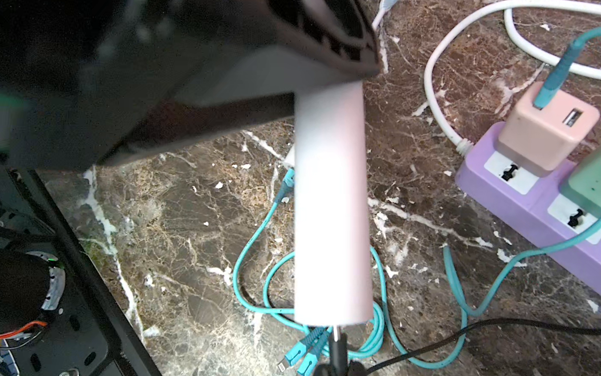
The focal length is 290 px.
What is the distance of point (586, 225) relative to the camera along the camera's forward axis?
16.4 cm

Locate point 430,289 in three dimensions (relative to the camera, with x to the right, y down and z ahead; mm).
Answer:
(99, 72, 202)

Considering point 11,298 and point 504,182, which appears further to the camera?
point 11,298

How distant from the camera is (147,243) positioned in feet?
0.930

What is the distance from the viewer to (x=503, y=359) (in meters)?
0.173

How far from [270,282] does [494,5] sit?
1.046 feet

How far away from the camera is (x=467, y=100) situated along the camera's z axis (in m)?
0.252

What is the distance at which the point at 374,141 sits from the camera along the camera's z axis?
26.1 centimetres

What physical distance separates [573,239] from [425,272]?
9.5 cm

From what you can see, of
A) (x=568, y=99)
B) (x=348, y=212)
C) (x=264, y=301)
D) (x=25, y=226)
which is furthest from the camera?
(x=25, y=226)

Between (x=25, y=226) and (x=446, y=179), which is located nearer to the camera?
(x=446, y=179)

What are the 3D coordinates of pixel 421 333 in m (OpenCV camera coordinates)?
(0.089, 0.099, 0.193)

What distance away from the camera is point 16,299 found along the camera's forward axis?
0.814 ft

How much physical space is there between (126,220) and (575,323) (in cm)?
38.2

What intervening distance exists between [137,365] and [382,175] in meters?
0.252

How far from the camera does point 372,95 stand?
280 millimetres

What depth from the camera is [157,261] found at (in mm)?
273

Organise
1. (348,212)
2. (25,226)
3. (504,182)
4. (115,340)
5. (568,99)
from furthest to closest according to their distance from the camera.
1. (25,226)
2. (115,340)
3. (504,182)
4. (568,99)
5. (348,212)

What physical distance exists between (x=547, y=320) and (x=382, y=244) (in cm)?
12.4

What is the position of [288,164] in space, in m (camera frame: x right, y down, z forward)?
(-0.009, -0.019, 0.275)

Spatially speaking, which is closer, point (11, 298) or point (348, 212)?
point (348, 212)

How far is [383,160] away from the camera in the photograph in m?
0.252

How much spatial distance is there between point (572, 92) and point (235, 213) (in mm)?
313
